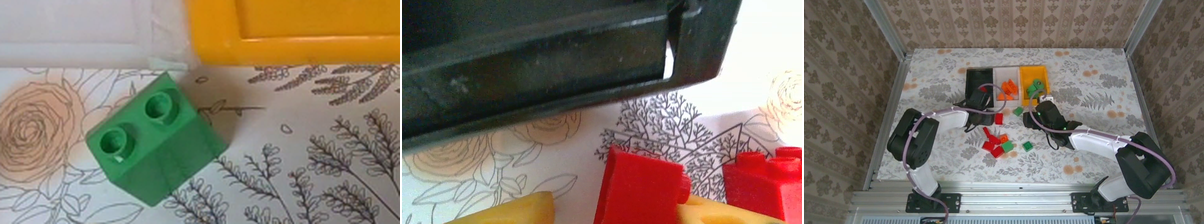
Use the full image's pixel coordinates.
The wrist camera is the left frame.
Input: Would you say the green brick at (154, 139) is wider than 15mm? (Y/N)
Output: Y
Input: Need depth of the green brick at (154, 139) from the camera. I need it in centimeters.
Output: Roughly 17.5cm from the viewpoint.
